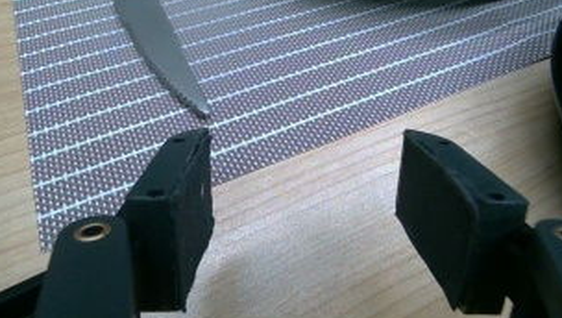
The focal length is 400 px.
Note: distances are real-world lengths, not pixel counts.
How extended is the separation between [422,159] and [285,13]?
0.433 ft

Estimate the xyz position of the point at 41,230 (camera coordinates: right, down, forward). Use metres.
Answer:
(-0.075, 0.022, 0.123)

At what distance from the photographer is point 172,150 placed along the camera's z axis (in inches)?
3.48

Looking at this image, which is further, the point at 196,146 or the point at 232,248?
the point at 232,248

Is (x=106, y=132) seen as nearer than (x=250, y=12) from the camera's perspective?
Yes

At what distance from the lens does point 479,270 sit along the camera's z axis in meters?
0.072

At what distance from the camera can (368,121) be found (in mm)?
154

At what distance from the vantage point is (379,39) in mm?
183

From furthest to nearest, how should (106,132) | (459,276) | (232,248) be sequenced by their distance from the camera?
1. (106,132)
2. (232,248)
3. (459,276)

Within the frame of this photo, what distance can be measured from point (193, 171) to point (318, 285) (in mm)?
54

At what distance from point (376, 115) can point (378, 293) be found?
6.8cm

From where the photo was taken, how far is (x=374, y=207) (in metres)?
0.131

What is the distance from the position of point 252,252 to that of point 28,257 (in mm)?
67

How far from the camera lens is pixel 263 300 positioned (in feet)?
0.371

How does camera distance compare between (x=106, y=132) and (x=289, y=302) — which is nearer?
(x=289, y=302)

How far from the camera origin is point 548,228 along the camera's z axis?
0.066 meters

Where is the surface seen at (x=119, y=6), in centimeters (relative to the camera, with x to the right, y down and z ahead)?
(-8.0, -7.6, 19.2)

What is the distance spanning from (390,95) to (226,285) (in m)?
0.098

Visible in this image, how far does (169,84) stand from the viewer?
0.527 feet

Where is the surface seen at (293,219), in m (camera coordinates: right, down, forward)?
(0.004, 0.019, 0.128)

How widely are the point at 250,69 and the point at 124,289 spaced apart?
0.418 feet

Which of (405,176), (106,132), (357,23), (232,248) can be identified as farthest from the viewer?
(357,23)

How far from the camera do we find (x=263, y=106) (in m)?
0.157
